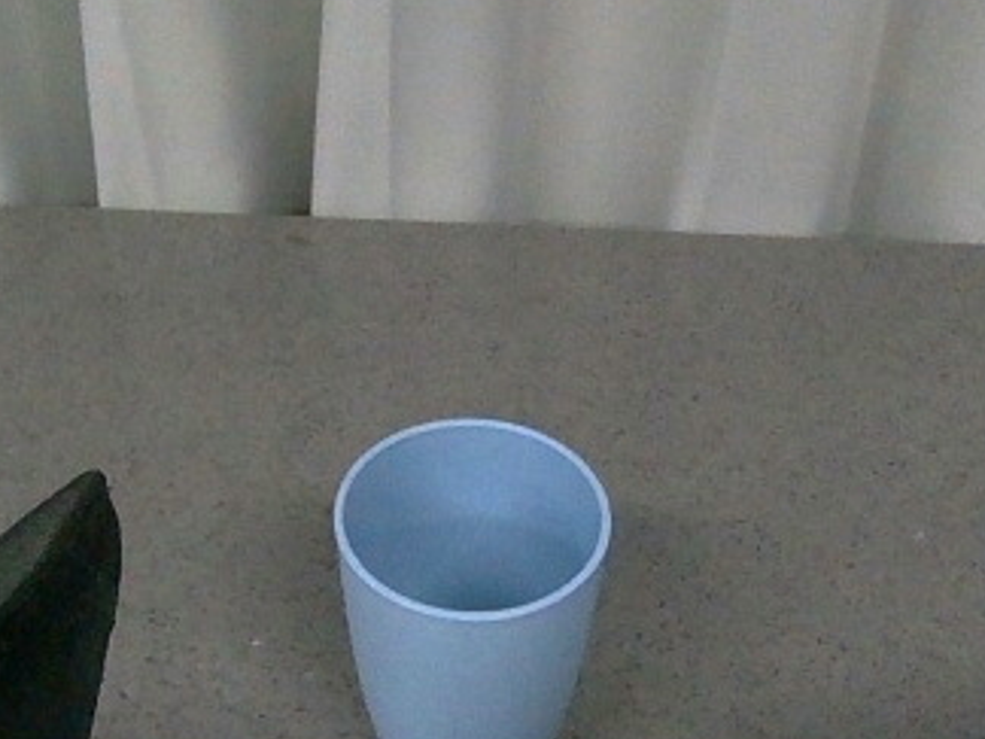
* **the blue cup at (475,524) along-axis offset from the fingertips:** 0.221 m
* **the blue cup at (475,524) horizontal side vs hand:** left
* **the blue cup at (475,524) up/down from approach axis (gripper frame):** down 0.201 m
